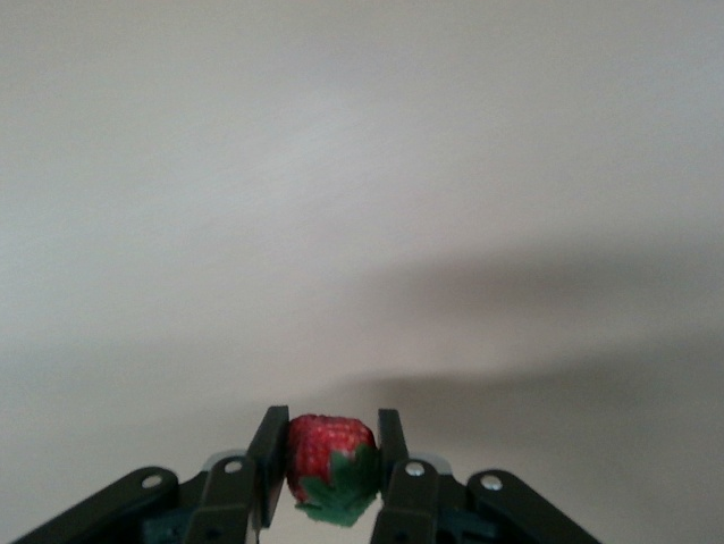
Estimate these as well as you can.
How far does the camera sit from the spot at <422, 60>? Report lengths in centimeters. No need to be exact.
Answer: 19
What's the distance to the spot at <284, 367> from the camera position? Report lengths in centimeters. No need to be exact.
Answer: 22
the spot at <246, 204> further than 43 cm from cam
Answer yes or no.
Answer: No
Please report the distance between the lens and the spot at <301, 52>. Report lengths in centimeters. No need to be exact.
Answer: 20
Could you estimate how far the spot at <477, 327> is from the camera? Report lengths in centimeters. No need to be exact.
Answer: 20
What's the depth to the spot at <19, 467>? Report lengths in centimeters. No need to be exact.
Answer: 25
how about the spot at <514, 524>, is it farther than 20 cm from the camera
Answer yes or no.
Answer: No
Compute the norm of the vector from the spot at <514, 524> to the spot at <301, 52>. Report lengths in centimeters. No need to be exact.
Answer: 20
